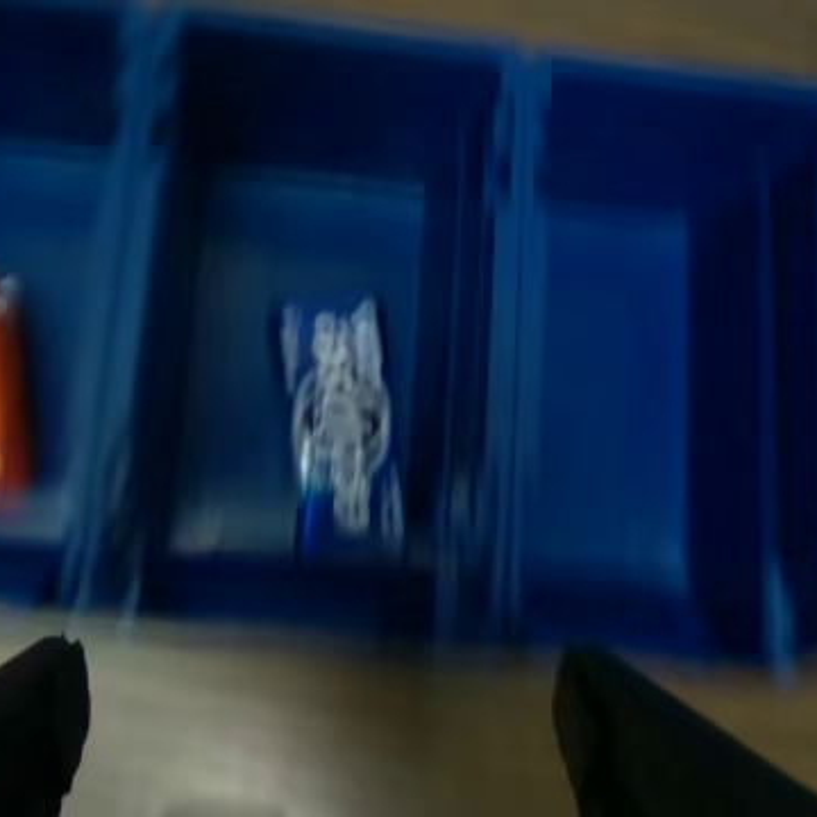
<question>Tell me how much farther the gripper must advance to line up with the blue-and-white wrapped candy at x=343, y=427.</question>
<answer>About 13.1 cm</answer>
<question>Verify: TCP axis passes within 1.9 cm of the blue-and-white wrapped candy at x=343, y=427. Write 1 for yes and 0 for no.</question>
<answer>0</answer>
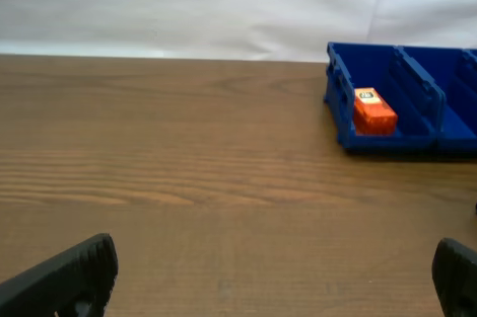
<question>Tell me how much farther the gripper must advance to line up with the orange candy.</question>
<answer>About 28.5 cm</answer>
